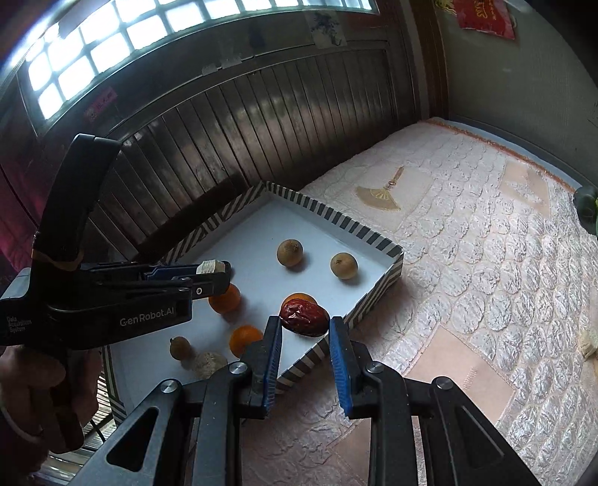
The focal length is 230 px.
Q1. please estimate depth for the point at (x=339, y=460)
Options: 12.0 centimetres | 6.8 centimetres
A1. 12.0 centimetres

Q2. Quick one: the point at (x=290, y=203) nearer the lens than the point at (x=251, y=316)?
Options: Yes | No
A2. No

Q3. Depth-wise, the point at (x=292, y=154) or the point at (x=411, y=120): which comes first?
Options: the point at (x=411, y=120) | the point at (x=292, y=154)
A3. the point at (x=292, y=154)

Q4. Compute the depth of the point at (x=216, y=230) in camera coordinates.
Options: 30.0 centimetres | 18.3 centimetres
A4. 30.0 centimetres

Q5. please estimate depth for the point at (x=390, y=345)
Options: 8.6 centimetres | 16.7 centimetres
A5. 16.7 centimetres

